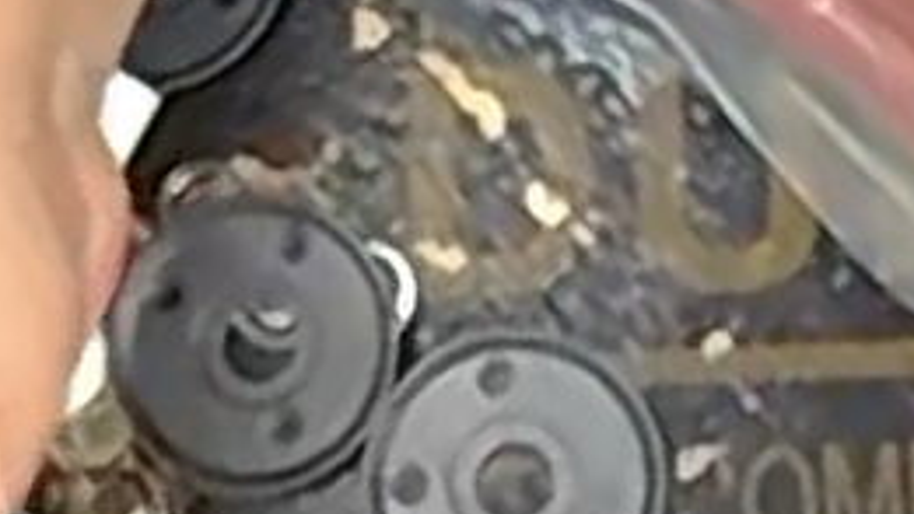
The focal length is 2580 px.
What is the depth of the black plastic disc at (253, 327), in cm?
38.5
